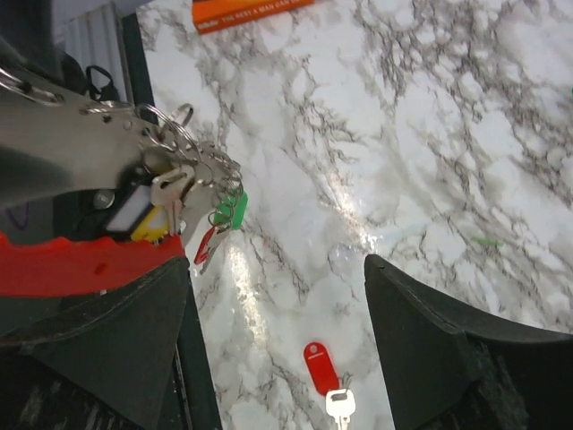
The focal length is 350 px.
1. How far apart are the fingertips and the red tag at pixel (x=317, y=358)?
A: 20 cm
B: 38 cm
A
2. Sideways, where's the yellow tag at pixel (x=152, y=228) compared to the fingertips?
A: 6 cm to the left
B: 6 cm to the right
A
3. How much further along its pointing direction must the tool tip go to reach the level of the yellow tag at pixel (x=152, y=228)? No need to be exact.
3 cm
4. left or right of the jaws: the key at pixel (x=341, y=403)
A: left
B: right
B
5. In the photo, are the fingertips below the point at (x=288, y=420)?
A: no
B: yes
A
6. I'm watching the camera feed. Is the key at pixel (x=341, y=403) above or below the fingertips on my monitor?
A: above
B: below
B
